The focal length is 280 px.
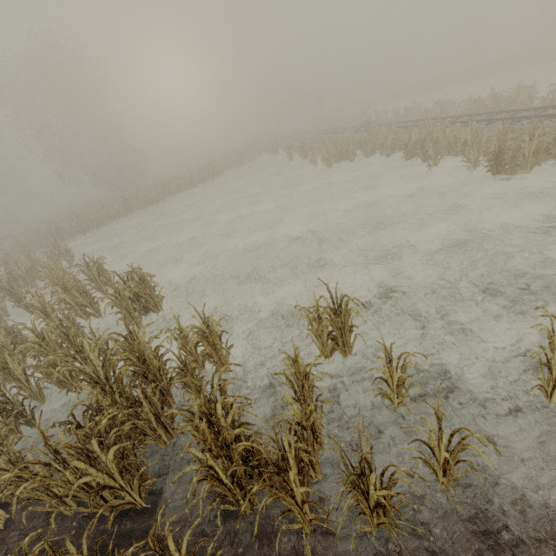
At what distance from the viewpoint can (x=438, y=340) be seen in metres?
5.36

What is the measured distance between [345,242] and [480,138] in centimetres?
861

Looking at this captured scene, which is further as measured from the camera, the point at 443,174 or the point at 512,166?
the point at 443,174

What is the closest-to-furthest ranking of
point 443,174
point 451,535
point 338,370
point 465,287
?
point 451,535 < point 338,370 < point 465,287 < point 443,174

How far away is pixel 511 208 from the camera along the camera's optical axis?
894 centimetres

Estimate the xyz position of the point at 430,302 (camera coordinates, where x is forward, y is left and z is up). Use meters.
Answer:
(6.30, -3.46, -0.56)

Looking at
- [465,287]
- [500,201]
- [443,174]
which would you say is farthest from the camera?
[443,174]

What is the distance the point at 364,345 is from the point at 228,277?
6.02 m

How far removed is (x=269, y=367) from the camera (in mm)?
5945

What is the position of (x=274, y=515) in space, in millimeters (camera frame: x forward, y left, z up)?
(3672, 52, -3138)

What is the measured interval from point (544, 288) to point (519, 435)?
3.57m

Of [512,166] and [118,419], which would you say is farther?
[512,166]

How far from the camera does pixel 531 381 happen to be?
4238mm

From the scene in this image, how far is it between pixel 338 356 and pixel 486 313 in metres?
3.09

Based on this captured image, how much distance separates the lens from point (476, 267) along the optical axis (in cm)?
691

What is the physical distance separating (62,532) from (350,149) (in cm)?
2095

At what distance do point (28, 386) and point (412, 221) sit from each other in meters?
12.2

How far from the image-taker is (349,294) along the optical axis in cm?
743

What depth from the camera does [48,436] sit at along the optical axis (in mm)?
3775

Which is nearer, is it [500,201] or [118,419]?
[118,419]

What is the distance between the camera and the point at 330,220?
12.4m

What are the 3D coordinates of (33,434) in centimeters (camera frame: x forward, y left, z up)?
(619, 544, -349)

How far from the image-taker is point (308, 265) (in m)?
9.44
